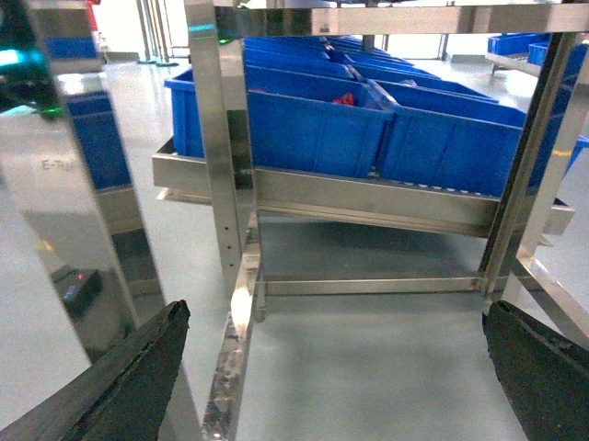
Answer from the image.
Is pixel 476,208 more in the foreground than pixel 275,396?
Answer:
No.
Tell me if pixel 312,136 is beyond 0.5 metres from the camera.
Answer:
Yes.
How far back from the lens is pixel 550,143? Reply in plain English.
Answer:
The scene depth at pixel 550,143 is 0.671 metres.
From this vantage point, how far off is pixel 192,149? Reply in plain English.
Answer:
The z-distance from the camera to pixel 192,149 is 0.814 metres.
